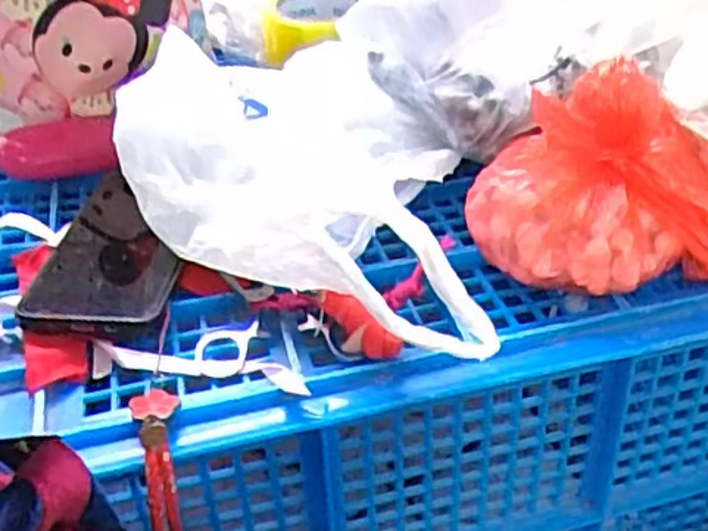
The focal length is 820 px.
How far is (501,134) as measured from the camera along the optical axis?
522 millimetres

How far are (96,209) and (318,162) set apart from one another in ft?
0.796

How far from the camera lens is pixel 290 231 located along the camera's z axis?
44.7 centimetres

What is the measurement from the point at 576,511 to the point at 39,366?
1.104ft

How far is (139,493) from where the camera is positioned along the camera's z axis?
425 mm

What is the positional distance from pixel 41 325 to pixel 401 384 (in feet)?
0.632

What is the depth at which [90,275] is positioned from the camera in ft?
2.285

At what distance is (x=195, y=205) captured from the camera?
49.0 cm

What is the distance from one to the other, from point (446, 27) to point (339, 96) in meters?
0.102

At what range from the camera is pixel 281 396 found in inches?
16.44

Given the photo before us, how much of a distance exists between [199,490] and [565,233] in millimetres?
243

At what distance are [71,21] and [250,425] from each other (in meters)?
0.340

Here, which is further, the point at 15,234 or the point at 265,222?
the point at 15,234

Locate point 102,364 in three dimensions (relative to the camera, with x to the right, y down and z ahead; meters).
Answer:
(-0.138, 0.054, 0.456)

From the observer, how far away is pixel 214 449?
0.413 m

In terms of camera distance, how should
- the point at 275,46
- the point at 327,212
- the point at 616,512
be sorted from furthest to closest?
the point at 275,46 > the point at 616,512 > the point at 327,212

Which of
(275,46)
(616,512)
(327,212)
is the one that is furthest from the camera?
(275,46)

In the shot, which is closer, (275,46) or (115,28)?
(115,28)

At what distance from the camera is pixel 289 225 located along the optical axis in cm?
45.0

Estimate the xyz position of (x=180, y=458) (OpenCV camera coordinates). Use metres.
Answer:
(-0.085, 0.095, 0.409)

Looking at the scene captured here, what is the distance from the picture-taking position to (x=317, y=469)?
1.469ft

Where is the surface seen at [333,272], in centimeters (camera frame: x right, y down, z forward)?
(-1.1, 0.4, 43.0)

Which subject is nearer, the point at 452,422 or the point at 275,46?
the point at 452,422
